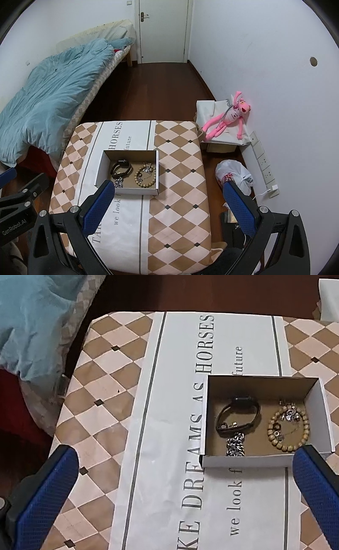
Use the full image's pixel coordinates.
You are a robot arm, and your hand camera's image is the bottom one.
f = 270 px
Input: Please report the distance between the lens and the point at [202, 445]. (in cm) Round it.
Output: 34
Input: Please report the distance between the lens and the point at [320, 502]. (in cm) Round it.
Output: 9
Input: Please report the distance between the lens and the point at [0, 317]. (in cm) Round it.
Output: 40
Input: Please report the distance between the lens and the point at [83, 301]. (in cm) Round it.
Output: 62
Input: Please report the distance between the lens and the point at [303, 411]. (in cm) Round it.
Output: 41
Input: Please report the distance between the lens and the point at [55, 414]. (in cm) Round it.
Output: 57
